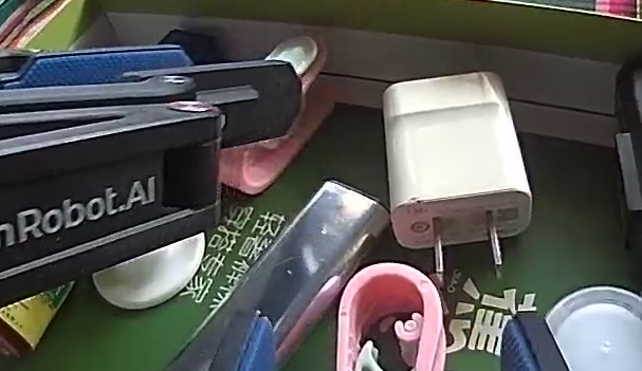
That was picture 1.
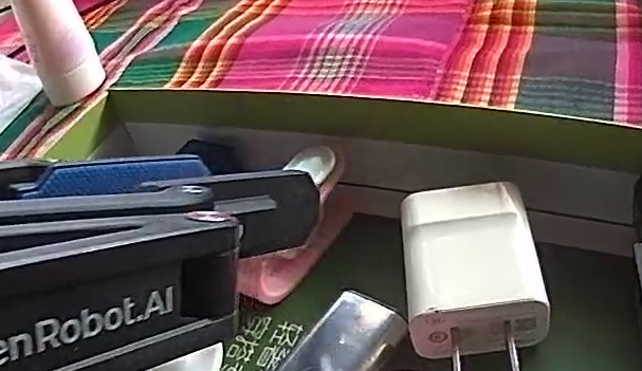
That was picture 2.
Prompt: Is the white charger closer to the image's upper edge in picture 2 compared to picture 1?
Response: no

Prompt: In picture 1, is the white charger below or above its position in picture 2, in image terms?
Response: above

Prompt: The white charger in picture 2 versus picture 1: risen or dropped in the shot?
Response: dropped

